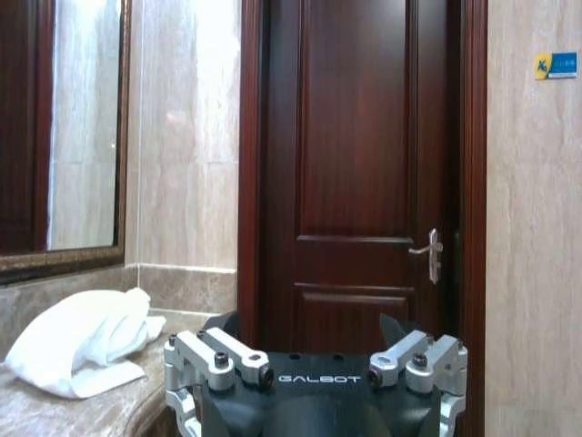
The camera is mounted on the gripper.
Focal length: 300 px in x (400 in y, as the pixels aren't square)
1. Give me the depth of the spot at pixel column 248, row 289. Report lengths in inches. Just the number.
40.5
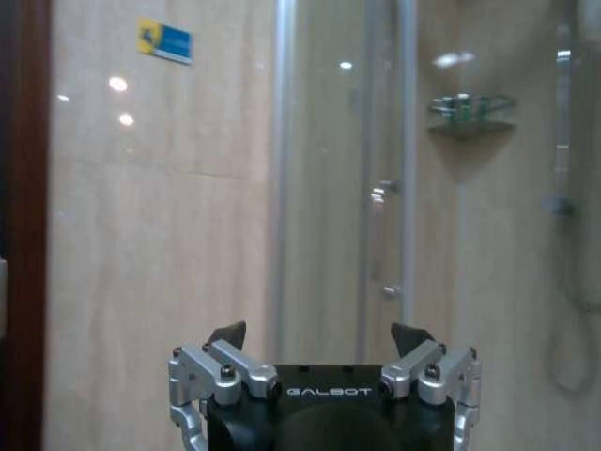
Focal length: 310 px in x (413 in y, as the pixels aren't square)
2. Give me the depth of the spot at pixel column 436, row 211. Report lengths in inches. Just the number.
47.6
